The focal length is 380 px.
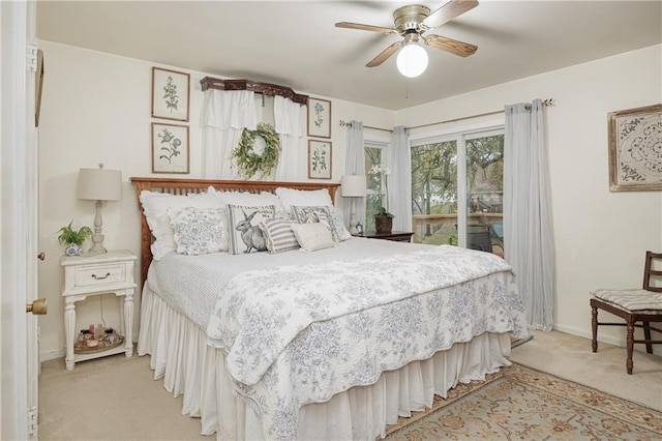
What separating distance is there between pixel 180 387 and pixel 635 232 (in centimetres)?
380

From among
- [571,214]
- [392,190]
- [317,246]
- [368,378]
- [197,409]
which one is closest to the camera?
[368,378]

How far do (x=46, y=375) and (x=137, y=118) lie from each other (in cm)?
213

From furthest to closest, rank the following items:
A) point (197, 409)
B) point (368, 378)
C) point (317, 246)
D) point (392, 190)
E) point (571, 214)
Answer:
point (392, 190)
point (571, 214)
point (317, 246)
point (197, 409)
point (368, 378)

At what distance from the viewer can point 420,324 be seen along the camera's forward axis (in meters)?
2.09

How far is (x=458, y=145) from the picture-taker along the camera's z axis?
471 centimetres

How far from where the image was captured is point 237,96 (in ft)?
12.4

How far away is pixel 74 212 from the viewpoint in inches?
123

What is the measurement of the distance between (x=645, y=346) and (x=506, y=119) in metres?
2.42

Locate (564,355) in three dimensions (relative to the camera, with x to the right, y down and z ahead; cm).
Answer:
(191, 110, 313)

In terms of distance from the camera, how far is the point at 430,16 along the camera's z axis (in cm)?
230

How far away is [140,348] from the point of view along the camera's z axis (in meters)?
3.09

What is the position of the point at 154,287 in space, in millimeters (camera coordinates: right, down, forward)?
(-1345, 509, 2924)

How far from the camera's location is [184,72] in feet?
11.9

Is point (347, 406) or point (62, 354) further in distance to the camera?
point (62, 354)

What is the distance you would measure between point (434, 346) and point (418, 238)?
125 inches

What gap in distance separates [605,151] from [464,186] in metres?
1.52

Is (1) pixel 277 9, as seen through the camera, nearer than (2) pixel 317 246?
Yes

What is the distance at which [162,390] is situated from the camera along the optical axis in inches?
99.2

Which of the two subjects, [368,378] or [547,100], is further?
[547,100]

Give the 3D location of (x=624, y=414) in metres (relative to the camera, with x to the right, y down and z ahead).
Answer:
(1.71, 1.13, 2.24)

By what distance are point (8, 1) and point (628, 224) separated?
163 inches

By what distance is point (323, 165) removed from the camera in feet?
15.3
